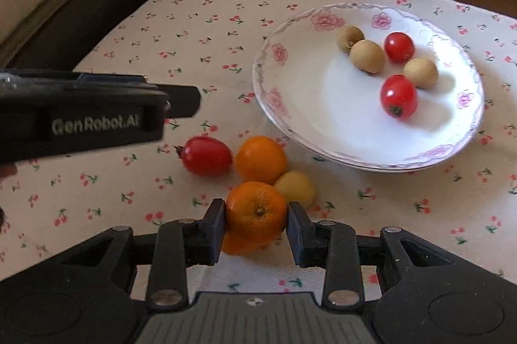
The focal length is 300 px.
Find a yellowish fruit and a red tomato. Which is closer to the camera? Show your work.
Yellowish fruit: at (298, 188), depth ≈ 17.9 cm
Red tomato: at (208, 155), depth ≈ 20.4 cm
Comparison: 17.9 < 20.4
Closer: yellowish fruit
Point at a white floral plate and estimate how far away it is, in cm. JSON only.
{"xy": [292, 108], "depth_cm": 22.5}
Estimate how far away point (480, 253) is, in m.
0.148
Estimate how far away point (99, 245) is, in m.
0.077
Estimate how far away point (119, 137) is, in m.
0.099
